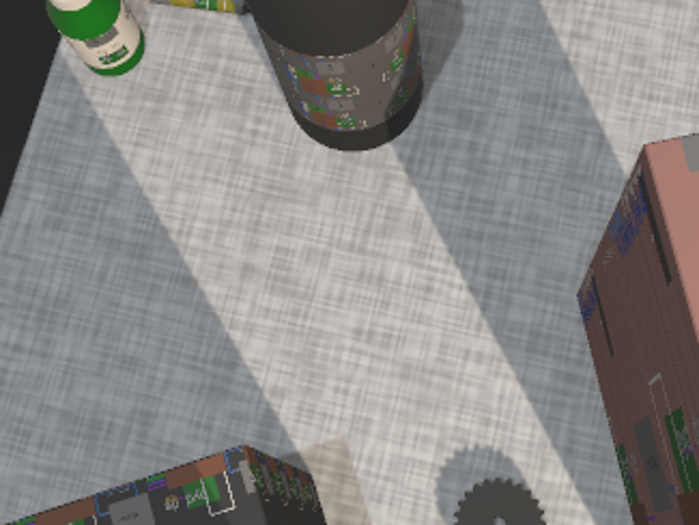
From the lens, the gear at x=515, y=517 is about twenty-seven inches away.
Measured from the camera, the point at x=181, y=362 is twenty-nine inches away.
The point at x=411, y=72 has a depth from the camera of twenty-seven inches.
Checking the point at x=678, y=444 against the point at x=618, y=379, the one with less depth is the point at x=678, y=444.
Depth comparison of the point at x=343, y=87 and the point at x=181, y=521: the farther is the point at x=343, y=87.
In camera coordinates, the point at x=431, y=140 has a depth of thirty inches.
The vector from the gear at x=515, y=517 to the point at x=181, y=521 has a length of ten inches.
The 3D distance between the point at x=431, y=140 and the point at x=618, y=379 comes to eight inches.
